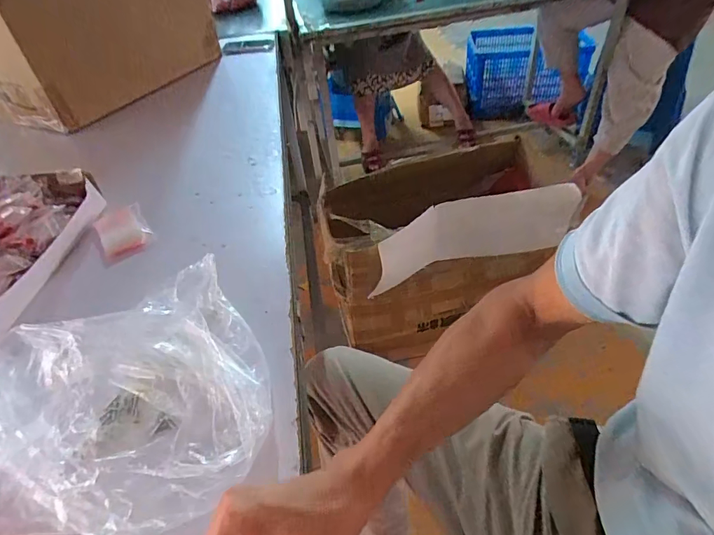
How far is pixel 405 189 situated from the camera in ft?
4.23

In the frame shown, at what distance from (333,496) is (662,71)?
2263mm

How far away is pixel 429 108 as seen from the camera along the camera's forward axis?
8.112 ft

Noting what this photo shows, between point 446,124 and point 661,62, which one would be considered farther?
point 446,124

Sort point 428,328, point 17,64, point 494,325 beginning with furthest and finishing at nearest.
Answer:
1. point 428,328
2. point 17,64
3. point 494,325

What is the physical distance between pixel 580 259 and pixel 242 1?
6.413 feet

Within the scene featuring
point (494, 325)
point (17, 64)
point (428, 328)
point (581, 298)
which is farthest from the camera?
point (428, 328)

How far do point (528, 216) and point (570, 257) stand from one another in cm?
73.6

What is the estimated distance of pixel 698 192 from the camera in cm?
24.8

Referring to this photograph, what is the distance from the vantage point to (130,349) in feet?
1.46

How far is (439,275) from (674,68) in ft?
5.48

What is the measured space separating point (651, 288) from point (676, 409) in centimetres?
8.2

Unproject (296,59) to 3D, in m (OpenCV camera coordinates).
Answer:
(-0.218, -0.747, 1.547)

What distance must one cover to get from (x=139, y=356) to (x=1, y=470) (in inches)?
6.24

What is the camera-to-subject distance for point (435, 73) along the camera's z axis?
2357mm

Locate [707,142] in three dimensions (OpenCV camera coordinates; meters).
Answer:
(0.198, -0.071, 0.244)

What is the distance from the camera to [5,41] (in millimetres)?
845

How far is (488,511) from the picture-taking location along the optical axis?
0.44 m

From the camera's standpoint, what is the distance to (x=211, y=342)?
0.43 meters

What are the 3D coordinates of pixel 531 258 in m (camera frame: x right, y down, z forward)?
(0.460, -0.025, 1.139)

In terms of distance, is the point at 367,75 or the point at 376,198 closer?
the point at 376,198

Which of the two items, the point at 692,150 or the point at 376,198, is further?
the point at 376,198

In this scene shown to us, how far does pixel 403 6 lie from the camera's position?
5.550 ft
